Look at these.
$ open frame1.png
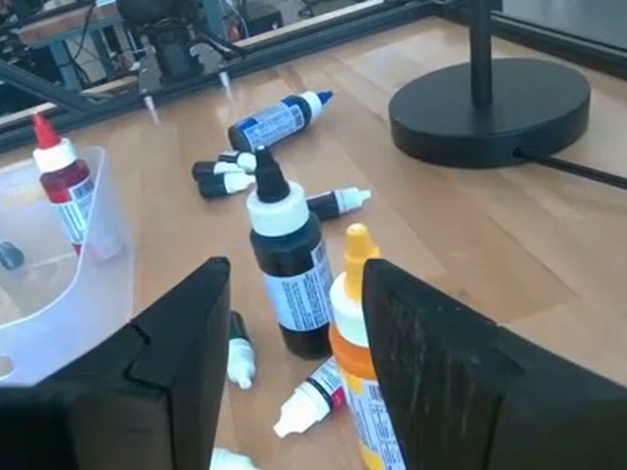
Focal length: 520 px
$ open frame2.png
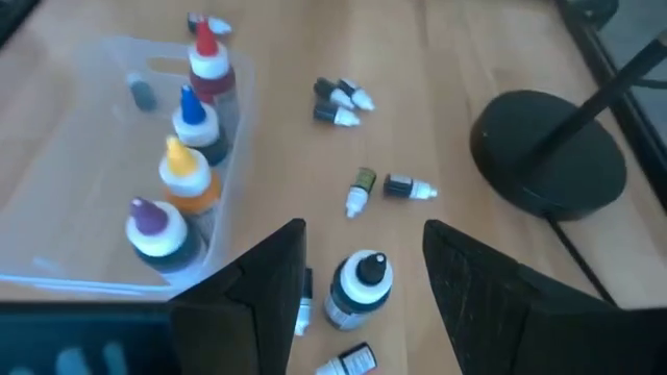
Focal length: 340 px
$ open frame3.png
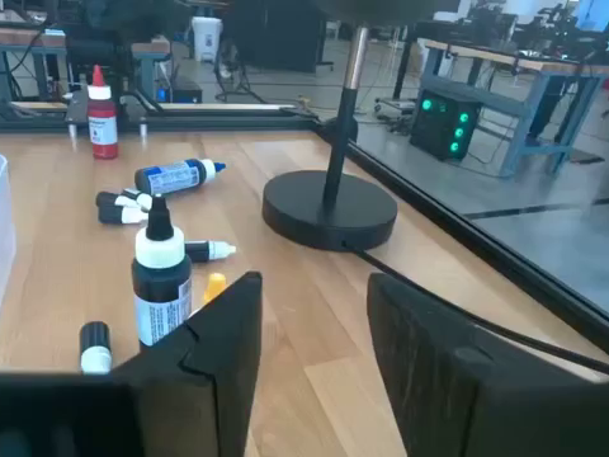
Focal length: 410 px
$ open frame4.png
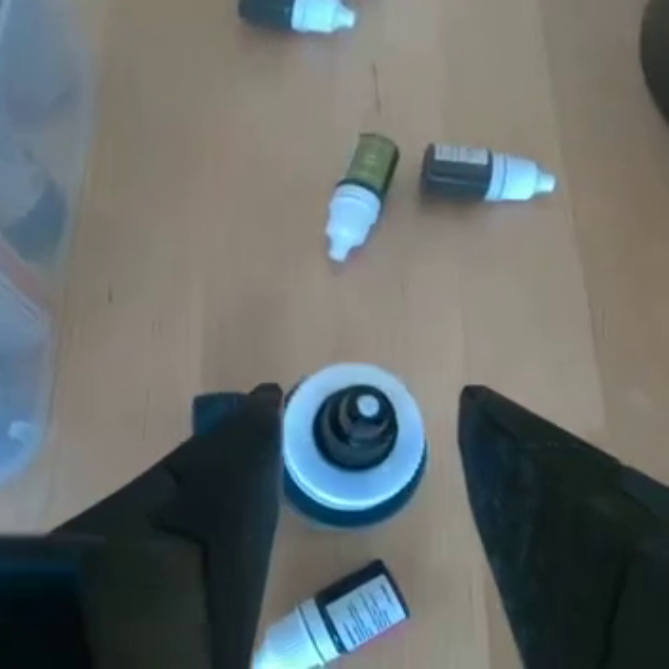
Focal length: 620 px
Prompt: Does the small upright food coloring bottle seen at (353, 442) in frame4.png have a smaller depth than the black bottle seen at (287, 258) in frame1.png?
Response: Yep

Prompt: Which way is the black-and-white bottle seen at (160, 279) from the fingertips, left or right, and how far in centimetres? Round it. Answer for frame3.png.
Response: left by 7

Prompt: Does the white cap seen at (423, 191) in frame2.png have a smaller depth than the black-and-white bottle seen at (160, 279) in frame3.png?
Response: Nope

